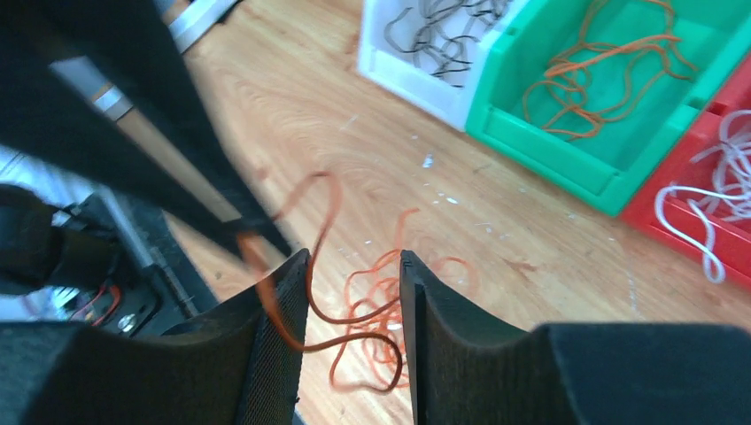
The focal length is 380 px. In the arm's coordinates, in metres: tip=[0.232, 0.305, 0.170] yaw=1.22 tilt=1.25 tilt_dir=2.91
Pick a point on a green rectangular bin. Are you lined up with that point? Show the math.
Green rectangular bin: at (600, 166)
Where the gripper would land, going straight down: (356, 260)
Error right in the picture ≈ 0.119 m
Error up in the picture ≈ 0.076 m
Picture right, in the arm's axes = (cos(yaw), sin(yaw)) = (cos(1.22), sin(1.22)) = (0.344, 0.939)
Picture up, in the arm's axes = (-sin(yaw), cos(yaw)) = (-0.939, 0.344)
Move = error right × picture right + error up × picture up = 0.119 × (0.344, 0.939) + 0.076 × (-0.939, 0.344) = (-0.030, 0.138) m
New position = tip + move = (0.232, 0.305) + (-0.030, 0.138) = (0.202, 0.443) m
Distance to move = √((-0.030)² + 0.138²) = 0.141 m
Lined up (within 0.02 m)? 0.141 ≥ 0.02, so no
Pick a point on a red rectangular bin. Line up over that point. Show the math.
Red rectangular bin: at (677, 172)
Where the gripper would land, going straight down: (356, 260)
Error right in the picture ≈ 0.149 m
Error up in the picture ≈ 0.058 m
Picture right, in the arm's axes = (cos(yaw), sin(yaw)) = (cos(1.22), sin(1.22)) = (0.344, 0.939)
Picture up, in the arm's axes = (-sin(yaw), cos(yaw)) = (-0.939, 0.344)
Move = error right × picture right + error up × picture up = 0.149 × (0.344, 0.939) + 0.058 × (-0.939, 0.344) = (-0.003, 0.160) m
New position = tip + move = (0.232, 0.305) + (-0.003, 0.160) = (0.229, 0.465) m
Distance to move = √((-0.003)² + 0.160²) = 0.160 m
Lined up before the move (within 0.02 m)? 0.160 ≥ 0.02, so no
